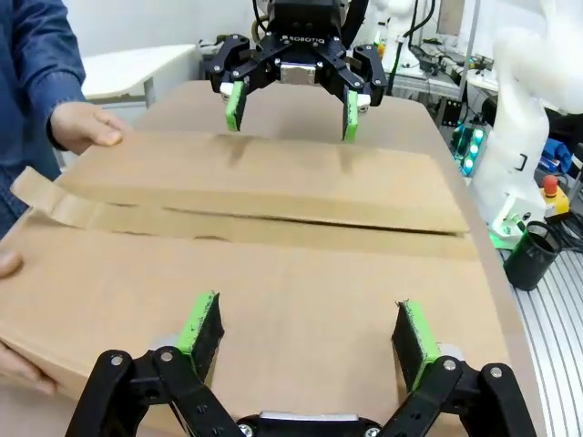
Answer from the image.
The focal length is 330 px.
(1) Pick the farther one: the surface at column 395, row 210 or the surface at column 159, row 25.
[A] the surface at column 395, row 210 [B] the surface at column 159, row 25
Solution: B
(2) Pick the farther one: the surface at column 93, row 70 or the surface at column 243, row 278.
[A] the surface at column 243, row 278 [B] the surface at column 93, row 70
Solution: B
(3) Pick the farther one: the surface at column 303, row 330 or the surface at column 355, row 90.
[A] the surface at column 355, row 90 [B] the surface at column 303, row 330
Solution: A
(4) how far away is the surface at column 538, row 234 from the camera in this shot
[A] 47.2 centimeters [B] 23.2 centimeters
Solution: A
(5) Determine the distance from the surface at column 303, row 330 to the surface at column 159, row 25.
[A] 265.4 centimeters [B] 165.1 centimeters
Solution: A
